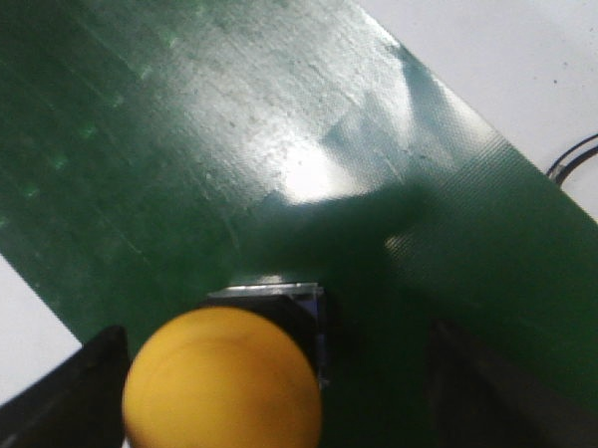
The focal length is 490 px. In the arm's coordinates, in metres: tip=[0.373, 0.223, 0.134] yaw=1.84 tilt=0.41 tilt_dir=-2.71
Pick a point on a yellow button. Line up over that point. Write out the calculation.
Yellow button: at (222, 403)
Going straight down, the gripper lands at: (288, 362)
Gap right in the picture ≈ -0.009 m
Gap up in the picture ≈ 0.000 m
Picture right, in the arm's axes = (cos(yaw), sin(yaw)) = (cos(1.84), sin(1.84)) = (-0.266, 0.964)
Picture up, in the arm's axes = (-sin(yaw), cos(yaw)) = (-0.964, -0.266)
Move = gap right × picture right + gap up × picture up = -0.009 × (-0.266, 0.964) + 0.000 × (-0.964, -0.266) = (0.002, -0.009) m
Goal = tip + move = (0.373, 0.223) + (0.002, -0.009) = (0.375, 0.214) m
Length of the move = √(0.002² + (-0.009)²) = 0.009 m
Lined up before moving (within 0.02 m)? 0.009 < 0.02, so yes
